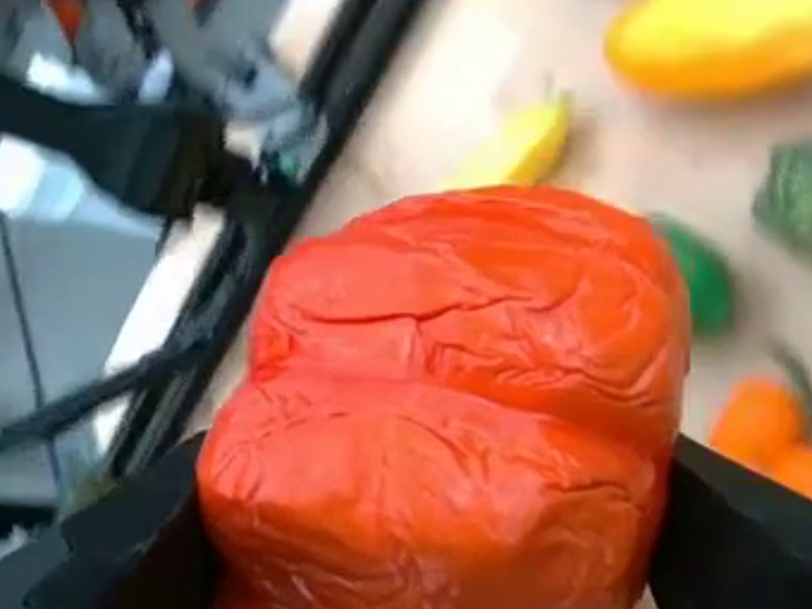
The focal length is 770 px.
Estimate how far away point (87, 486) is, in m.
0.623
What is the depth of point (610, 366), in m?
0.083
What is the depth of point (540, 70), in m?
0.458
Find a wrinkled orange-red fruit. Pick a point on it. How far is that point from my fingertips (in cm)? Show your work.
Where the fingertips would meet: pixel (423, 459), depth ≈ 10.9 cm
Wrinkled orange-red fruit: pixel (447, 462), depth ≈ 7.8 cm
Ahead = object depth - fingertip depth = 7.8 - 10.9 = -3.1 cm
Right of the fingertips ≈ -0.1 cm
Down from the fingertips ≈ -0.5 cm
Straight-line distance = √(ahead² + right² + down²) = √((-3.1)² + (-0.1)² + (-0.5)²) = 3.1 cm
